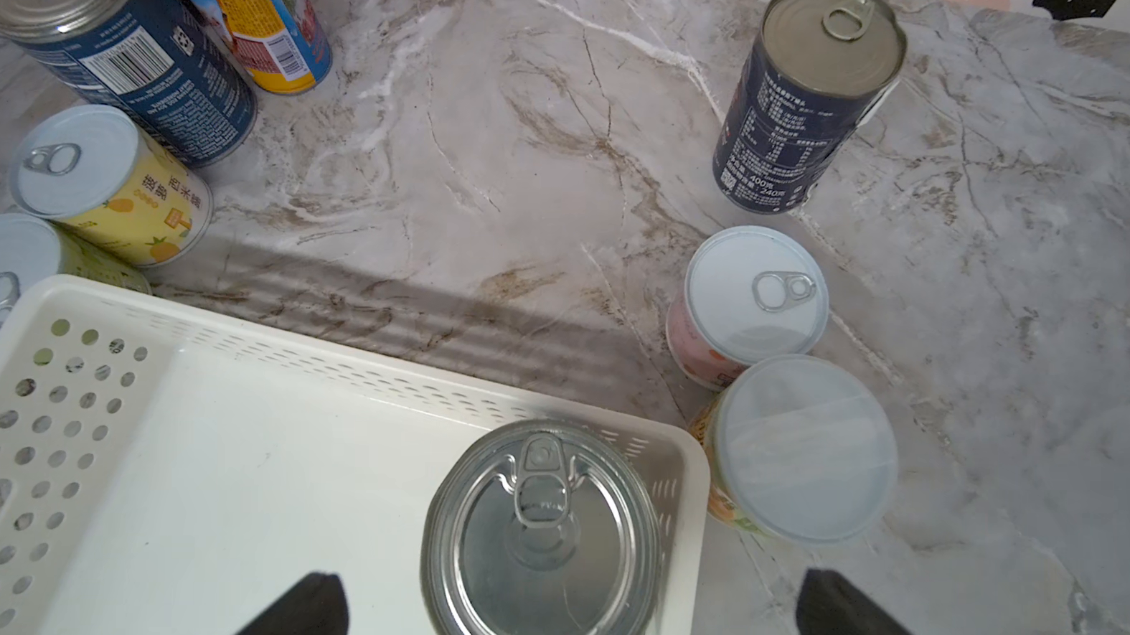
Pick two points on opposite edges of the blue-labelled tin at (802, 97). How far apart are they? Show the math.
Actual size ≈ 6.8 cm
Opposite edges: (743, 75), (864, 121)
Size in the image = √((864 − 743)² + (121 − 75)²) = 129 px
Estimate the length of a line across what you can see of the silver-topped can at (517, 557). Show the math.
Actual size ≈ 8.4 cm
Opposite edges: (422, 549), (659, 569)
Size in the image = √((659 − 422)² + (569 − 549)²) = 238 px
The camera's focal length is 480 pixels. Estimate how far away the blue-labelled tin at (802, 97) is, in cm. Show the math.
Depth = focal length × actual size ÷ size in the image = 480 × 6.8 ÷ 129 = 25.3 cm
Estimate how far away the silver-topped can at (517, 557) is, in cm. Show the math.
Depth = focal length × actual size ÷ size in the image = 480 × 8.4 ÷ 238 = 16.9 cm
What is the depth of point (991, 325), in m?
0.311
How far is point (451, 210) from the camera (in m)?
0.342
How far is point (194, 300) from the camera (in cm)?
32.3
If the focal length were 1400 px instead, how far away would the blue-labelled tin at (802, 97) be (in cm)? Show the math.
Depth = focal length × actual size ÷ size in the image = 1400 × 6.8 ÷ 129 = 73.8 cm
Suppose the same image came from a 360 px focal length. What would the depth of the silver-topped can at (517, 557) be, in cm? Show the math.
Depth = focal length × actual size ÷ size in the image = 360 × 8.4 ÷ 238 = 12.7 cm
